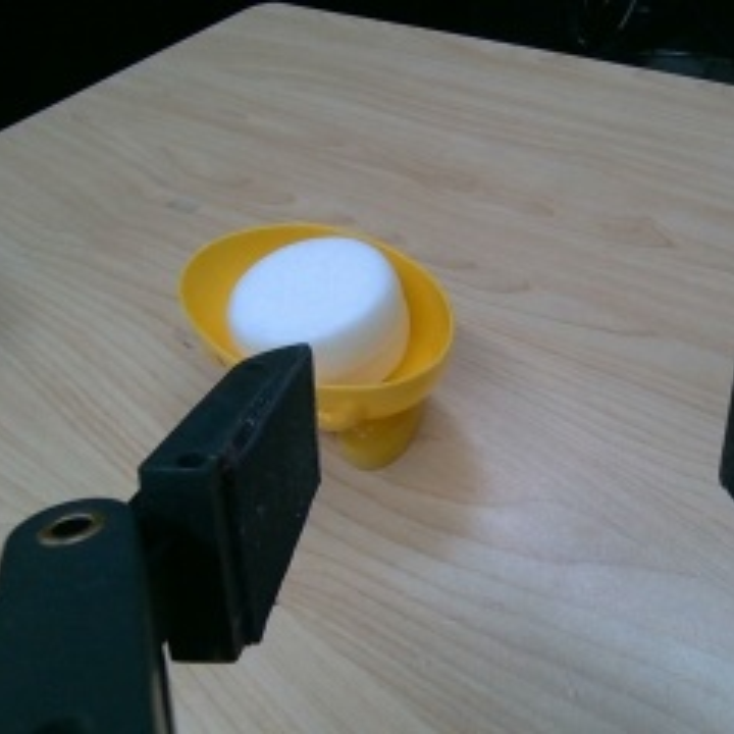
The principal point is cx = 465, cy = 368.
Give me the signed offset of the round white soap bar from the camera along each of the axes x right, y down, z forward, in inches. (-2.1, -1.0, 9.3)
